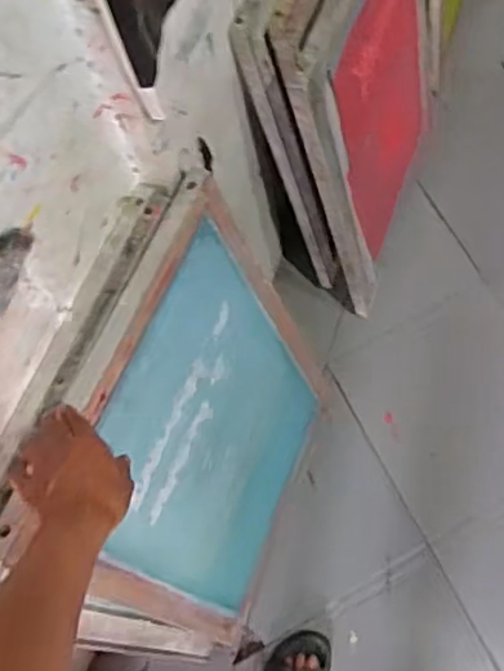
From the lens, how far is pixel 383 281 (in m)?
1.598

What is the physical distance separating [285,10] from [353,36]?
13.0cm

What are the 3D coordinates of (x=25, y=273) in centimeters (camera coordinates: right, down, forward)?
(-21.6, -6.3, 75.2)

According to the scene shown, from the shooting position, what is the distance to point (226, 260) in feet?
3.257

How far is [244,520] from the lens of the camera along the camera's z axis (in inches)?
50.42

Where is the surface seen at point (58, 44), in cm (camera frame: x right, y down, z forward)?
(-17.0, -26.0, 66.0)

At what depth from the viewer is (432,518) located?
1621 mm

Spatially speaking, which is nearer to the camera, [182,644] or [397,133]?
[182,644]

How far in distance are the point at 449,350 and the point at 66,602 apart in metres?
1.222

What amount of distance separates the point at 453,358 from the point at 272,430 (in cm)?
52.3

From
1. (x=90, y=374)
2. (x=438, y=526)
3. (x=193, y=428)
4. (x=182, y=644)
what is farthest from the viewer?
(x=438, y=526)

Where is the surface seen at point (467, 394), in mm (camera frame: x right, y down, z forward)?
(477, 130, 1604)

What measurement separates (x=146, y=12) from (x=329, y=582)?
3.631 ft

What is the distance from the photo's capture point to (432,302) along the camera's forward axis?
1.596 meters

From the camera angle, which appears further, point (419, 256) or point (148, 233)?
point (419, 256)

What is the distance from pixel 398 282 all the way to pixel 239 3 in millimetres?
808

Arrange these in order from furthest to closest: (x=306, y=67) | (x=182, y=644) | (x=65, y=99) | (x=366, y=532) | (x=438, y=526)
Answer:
(x=438, y=526), (x=366, y=532), (x=182, y=644), (x=306, y=67), (x=65, y=99)

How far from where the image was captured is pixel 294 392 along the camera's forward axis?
133.1cm

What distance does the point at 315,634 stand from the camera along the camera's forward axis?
1.411m

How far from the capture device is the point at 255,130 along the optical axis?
1.162 metres

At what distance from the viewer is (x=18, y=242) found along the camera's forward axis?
71.9 centimetres

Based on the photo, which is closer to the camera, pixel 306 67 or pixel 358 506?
pixel 306 67

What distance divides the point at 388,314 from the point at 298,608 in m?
0.609
